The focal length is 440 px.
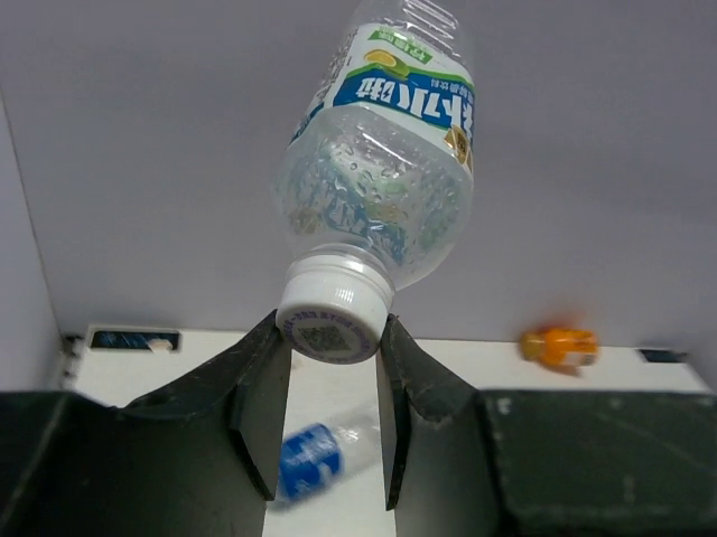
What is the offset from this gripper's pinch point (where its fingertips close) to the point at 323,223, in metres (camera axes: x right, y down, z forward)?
(-0.003, -0.033, -0.007)

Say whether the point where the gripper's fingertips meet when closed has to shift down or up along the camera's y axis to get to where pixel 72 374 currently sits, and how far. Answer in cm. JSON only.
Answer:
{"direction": "down", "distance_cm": 11.1}

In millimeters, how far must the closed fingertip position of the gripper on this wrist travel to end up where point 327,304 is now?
37

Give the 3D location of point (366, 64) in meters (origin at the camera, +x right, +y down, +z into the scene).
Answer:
(0.006, -0.078, 0.164)

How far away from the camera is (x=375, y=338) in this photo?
0.118 meters

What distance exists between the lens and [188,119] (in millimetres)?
424

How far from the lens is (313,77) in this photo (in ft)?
1.375

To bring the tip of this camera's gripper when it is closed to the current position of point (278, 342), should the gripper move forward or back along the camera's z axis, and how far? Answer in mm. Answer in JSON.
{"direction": "back", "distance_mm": 34}

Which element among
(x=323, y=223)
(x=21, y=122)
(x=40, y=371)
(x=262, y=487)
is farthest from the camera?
(x=40, y=371)

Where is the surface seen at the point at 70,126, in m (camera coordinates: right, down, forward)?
(-0.262, -0.137, 0.407)

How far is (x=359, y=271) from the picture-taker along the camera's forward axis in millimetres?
121

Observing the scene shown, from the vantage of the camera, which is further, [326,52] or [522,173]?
[522,173]

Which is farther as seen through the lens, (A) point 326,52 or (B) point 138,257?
(B) point 138,257

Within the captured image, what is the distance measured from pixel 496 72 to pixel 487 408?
0.490 m

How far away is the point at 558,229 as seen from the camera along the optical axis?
2.043ft

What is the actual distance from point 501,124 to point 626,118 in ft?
0.527

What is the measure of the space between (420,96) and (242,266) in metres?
0.441

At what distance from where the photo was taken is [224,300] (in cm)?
59.6

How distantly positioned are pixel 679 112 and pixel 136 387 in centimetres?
74.1

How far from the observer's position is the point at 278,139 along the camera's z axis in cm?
45.5

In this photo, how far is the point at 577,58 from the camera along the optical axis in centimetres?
45.5

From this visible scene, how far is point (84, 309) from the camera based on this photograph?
22.08 inches

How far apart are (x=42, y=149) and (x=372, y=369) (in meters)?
0.462

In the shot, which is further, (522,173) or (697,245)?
(697,245)

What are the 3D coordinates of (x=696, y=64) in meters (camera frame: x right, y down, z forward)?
(0.384, -0.231, 0.483)

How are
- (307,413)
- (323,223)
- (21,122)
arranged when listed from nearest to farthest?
1. (307,413)
2. (323,223)
3. (21,122)

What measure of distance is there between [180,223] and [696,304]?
3.025 feet
